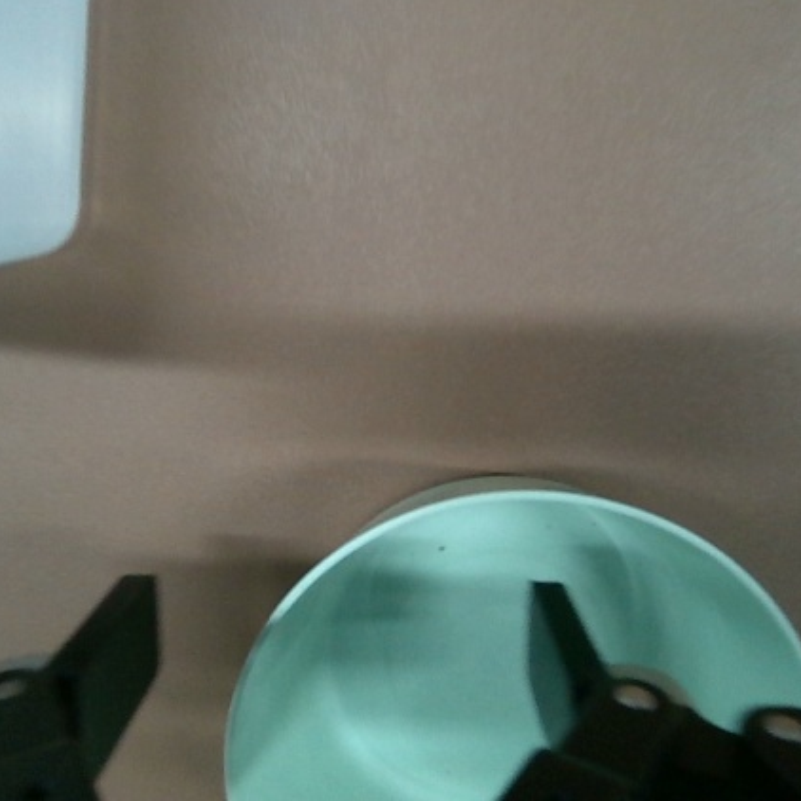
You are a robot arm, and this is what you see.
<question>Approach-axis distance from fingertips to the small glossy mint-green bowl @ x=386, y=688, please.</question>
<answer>0.023 m</answer>
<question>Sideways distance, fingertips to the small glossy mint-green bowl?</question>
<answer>0.009 m to the right</answer>
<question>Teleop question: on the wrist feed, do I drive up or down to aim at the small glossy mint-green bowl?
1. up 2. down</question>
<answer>2.</answer>
